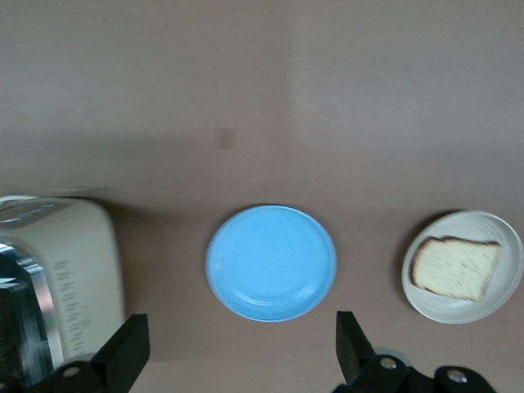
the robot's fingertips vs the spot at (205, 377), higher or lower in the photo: higher
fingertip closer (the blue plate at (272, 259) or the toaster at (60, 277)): toaster
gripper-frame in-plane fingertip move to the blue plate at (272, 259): right 22 mm / down 64 mm
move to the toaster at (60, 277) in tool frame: left 213 mm / down 39 mm / forward 177 mm
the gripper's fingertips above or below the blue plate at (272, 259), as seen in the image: below
